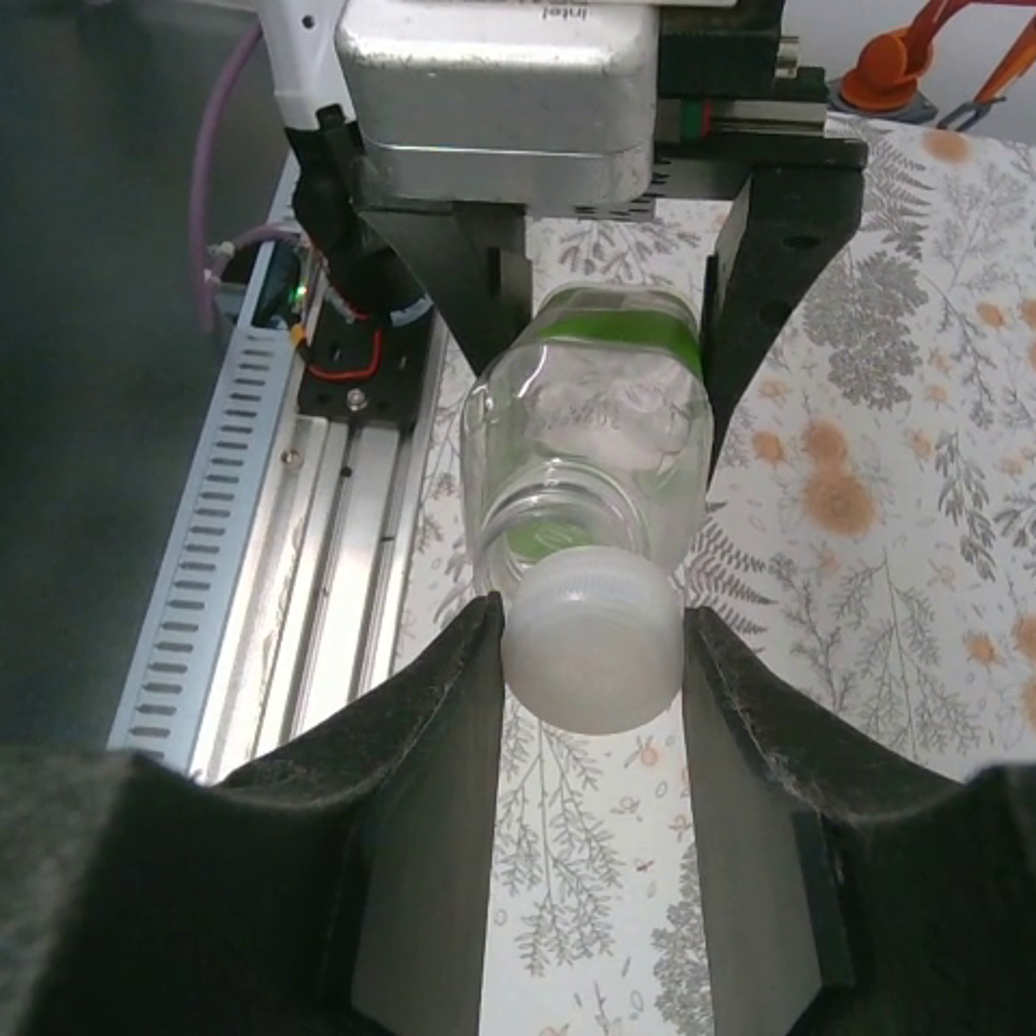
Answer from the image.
* **Distance (the white cap located at 594,620, the bottle located at 590,419):** 0.05 m
* **the bottle measured width:** 0.05 m
* **the white cap vs the floral cloth farther:** The floral cloth
